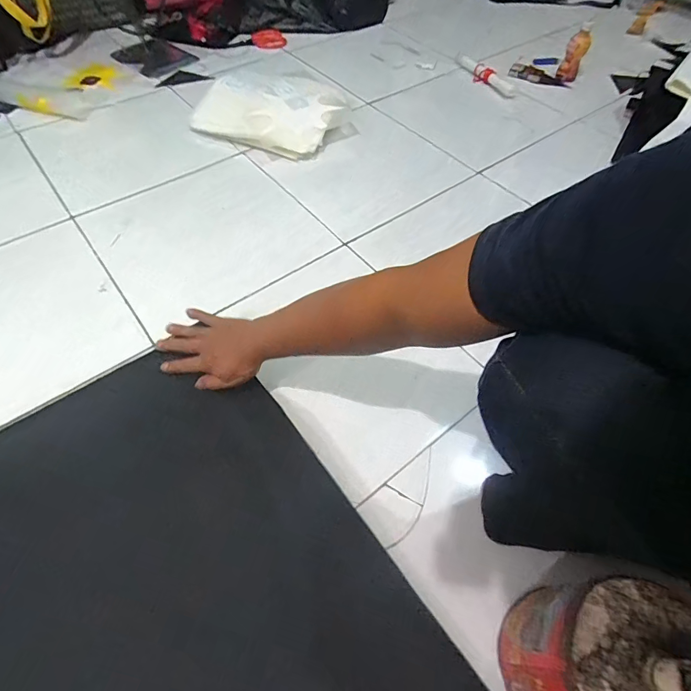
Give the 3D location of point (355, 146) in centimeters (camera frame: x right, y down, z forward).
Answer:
(2.4, -49.2, 101.4)

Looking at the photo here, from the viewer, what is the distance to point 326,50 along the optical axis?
130.2 cm

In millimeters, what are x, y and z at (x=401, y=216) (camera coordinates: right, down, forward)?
(118, -272, 864)

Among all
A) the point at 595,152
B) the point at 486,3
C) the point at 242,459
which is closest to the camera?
the point at 242,459

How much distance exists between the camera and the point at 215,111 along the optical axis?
1013 mm

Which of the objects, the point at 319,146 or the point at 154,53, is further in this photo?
the point at 154,53

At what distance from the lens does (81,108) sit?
106.4cm

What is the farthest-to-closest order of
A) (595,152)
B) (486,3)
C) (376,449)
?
(486,3) > (595,152) > (376,449)

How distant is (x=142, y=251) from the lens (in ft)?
2.522

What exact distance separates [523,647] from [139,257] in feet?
2.637

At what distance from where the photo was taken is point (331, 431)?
0.602 meters

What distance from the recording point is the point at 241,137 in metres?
0.949

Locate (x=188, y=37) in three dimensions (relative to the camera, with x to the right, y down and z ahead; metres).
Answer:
(-0.498, -0.977, 1.303)

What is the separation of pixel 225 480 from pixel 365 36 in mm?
1411

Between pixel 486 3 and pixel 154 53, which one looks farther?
pixel 486 3

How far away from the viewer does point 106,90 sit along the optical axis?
1.106 m

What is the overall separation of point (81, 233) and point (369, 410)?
67.7 centimetres

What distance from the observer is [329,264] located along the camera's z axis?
77.9cm

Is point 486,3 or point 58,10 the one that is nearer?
point 58,10

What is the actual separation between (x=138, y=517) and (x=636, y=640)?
49.7cm

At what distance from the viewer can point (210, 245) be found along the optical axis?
806mm

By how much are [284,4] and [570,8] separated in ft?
4.056

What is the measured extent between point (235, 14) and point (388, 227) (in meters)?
1.058
